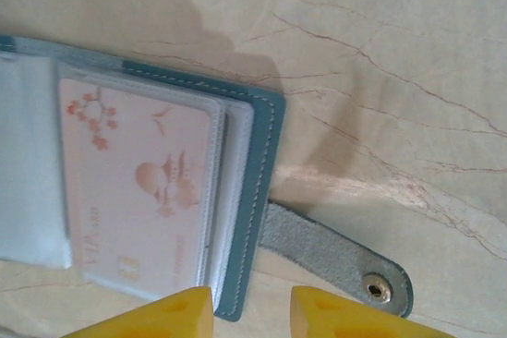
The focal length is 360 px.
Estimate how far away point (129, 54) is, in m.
0.125
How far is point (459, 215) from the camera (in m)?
0.119
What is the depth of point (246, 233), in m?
0.141
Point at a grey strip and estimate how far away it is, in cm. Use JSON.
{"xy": [369, 277], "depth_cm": 13.1}
